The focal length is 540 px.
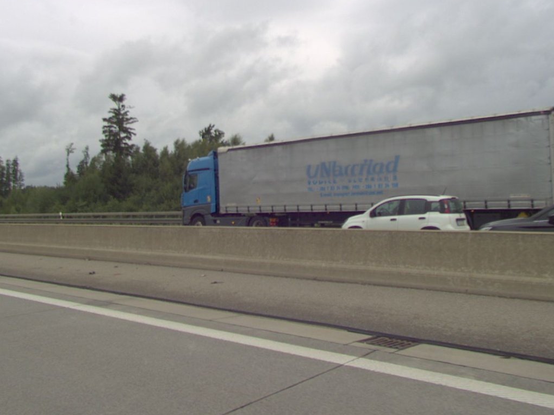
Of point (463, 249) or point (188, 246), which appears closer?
point (463, 249)

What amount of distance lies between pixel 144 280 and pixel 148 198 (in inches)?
2414

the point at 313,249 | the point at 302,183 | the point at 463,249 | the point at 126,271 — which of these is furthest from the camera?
the point at 302,183

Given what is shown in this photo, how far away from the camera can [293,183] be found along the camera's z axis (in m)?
21.8

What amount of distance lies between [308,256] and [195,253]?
9.87 feet

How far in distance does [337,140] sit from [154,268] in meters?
10.3

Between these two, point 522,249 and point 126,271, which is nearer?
point 522,249

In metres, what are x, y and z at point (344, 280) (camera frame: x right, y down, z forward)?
(1.14, 1.20, 9.28)

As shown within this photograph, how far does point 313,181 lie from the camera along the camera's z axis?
840 inches

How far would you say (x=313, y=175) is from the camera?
21235mm

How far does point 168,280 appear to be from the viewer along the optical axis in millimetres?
10796

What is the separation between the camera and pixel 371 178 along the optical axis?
1964 cm

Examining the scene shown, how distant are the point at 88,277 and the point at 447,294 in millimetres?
7336

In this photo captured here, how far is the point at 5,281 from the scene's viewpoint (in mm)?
11711

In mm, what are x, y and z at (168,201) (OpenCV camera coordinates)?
(-14067, -698, 69806)

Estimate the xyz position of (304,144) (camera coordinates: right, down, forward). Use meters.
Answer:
(1.06, -2.43, 21.42)

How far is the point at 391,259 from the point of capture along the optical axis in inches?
348

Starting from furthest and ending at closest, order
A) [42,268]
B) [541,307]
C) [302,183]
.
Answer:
[302,183]
[42,268]
[541,307]

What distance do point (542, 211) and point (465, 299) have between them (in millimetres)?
6699

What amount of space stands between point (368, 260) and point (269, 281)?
1887mm

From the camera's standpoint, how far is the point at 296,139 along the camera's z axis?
71.1 ft

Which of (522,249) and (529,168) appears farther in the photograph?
(529,168)

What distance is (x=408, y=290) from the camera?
846cm
